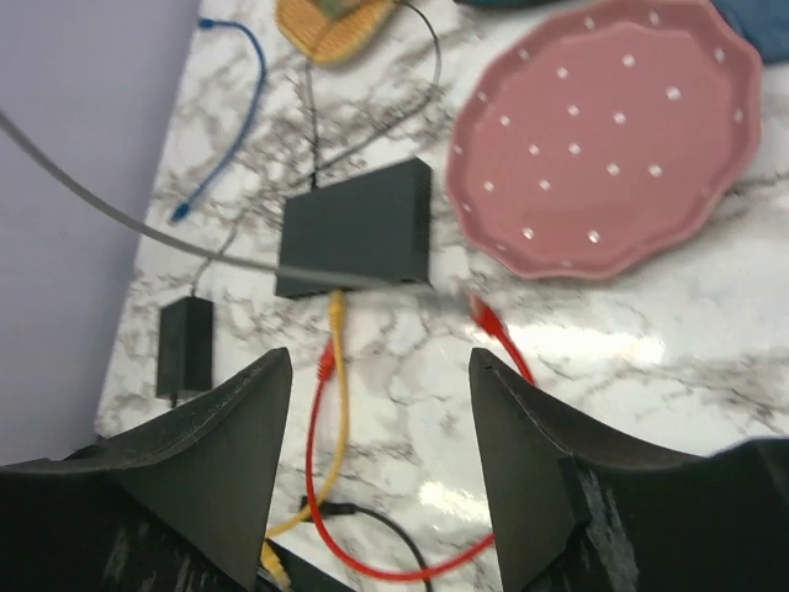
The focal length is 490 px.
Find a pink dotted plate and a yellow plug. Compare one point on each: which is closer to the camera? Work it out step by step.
Pink dotted plate: at (604, 148), depth ≈ 31.2 cm
Yellow plug: at (334, 308), depth ≈ 41.7 cm
Depths: 31.2 < 41.7
Closer: pink dotted plate
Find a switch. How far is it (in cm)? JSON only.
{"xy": [358, 228], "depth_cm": 40.8}
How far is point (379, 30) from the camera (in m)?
0.484
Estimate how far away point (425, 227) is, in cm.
38.7
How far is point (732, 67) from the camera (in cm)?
26.9
